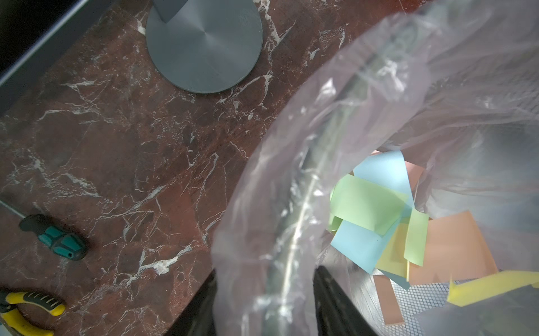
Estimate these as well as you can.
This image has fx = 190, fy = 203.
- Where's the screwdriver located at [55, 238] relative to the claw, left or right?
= left
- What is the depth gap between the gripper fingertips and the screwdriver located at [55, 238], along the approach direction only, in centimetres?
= 14
